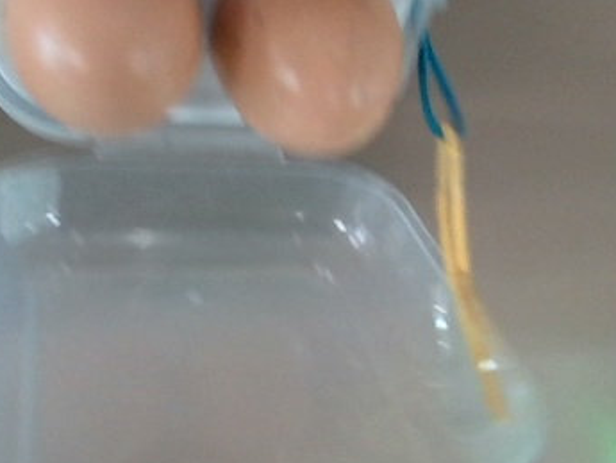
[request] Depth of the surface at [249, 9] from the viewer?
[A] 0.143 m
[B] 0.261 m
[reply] A
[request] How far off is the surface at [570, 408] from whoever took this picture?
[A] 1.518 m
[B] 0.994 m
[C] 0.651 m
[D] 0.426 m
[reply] D
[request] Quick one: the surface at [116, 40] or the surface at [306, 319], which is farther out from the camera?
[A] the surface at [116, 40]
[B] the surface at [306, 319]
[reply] B
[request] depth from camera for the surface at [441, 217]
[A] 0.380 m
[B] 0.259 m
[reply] B
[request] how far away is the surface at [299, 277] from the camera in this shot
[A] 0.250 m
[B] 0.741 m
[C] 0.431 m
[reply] A
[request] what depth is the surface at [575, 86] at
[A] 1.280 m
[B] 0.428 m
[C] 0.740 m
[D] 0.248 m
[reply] D
